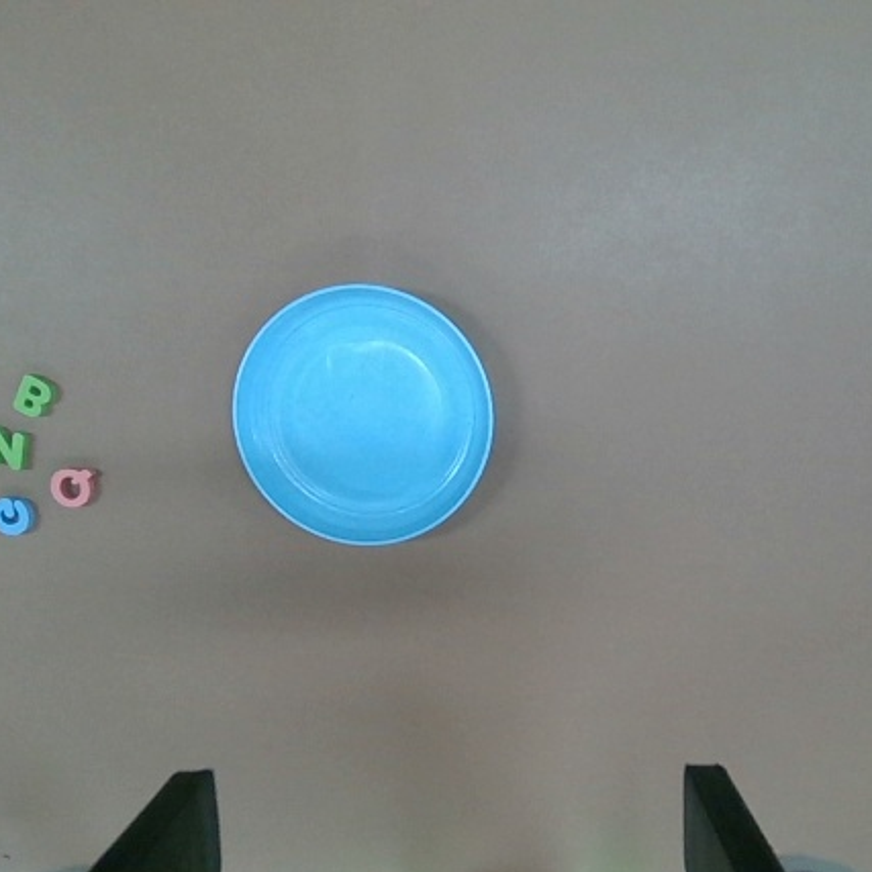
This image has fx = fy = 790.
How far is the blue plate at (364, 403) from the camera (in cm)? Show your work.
True span ≈ 19.7 cm
Edges: (363, 284), (363, 544)
Span in pixels = 544 − 284 = 260 px
Distance = focal length × true span ÷ span in pixels = 790 × 19.7 ÷ 260 = 59.9 cm
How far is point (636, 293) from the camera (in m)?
0.592
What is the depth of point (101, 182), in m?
0.592
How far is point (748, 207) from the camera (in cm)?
57.5
